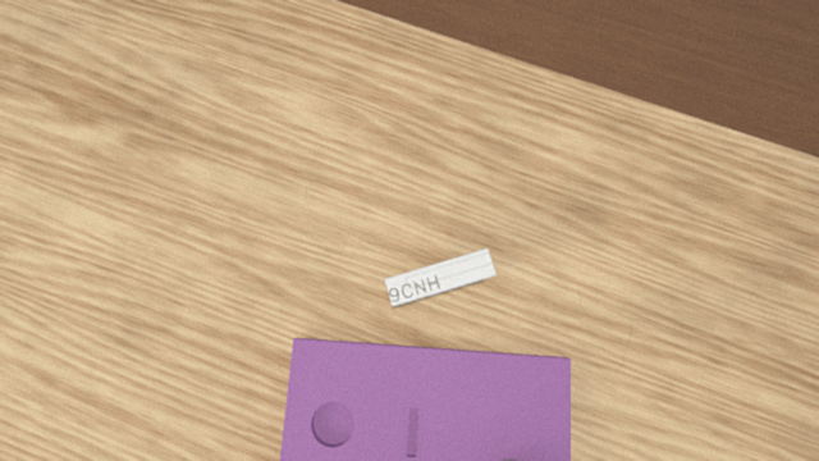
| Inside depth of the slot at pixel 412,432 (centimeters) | 0.4 cm |
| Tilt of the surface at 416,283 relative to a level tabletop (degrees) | 0 deg |
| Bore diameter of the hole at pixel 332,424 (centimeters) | 3.2 cm |
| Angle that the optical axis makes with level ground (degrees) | 80 deg |
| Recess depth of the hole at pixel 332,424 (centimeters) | 0.7 cm |
